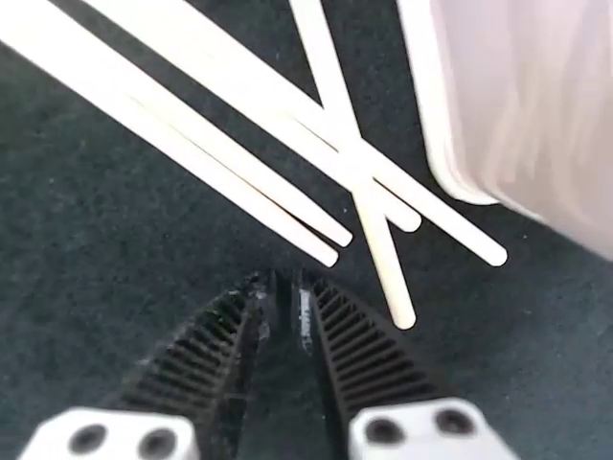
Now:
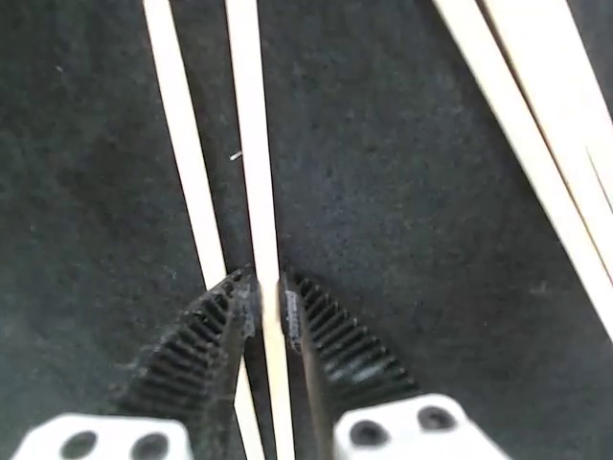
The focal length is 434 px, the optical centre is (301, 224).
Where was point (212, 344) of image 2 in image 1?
on the gripper
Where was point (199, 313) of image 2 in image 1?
on the gripper
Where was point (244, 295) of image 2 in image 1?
moved
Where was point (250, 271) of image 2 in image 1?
moved
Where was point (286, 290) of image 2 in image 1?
moved
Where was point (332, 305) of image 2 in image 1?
on the gripper
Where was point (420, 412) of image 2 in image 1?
on the gripper
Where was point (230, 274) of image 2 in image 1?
moved
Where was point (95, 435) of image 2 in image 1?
on the gripper
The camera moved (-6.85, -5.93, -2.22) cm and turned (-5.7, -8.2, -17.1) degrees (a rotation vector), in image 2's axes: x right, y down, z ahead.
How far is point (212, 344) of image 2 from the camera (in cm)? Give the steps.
In image 1: it moves with the camera, so can't triangulate
Estimated depth ≈ 9.7 cm
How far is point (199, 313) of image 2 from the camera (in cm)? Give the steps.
In image 1: it moves with the camera, so can't triangulate
Estimated depth ≈ 10.3 cm
